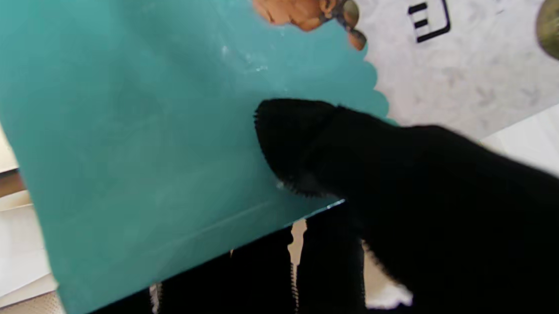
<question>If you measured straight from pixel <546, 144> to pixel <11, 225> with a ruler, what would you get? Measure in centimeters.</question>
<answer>Straight line: 105.6 centimeters.</answer>
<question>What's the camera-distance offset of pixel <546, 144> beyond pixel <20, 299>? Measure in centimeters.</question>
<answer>I'd say 24.2 centimeters.</answer>
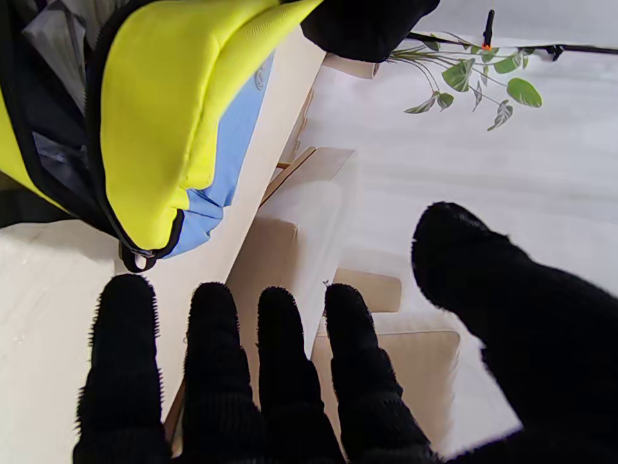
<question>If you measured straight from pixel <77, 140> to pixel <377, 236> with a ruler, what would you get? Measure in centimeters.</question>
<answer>Straight line: 50.6 centimeters.</answer>
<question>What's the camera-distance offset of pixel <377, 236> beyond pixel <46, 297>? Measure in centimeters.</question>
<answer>I'd say 38.6 centimeters.</answer>
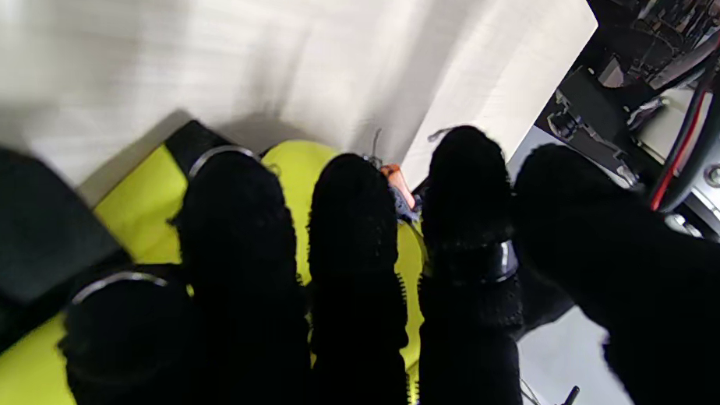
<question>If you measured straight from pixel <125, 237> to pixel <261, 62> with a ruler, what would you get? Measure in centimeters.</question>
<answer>Straight line: 7.3 centimeters.</answer>
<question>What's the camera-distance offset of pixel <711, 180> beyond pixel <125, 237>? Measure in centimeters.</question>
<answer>I'd say 4.6 centimeters.</answer>
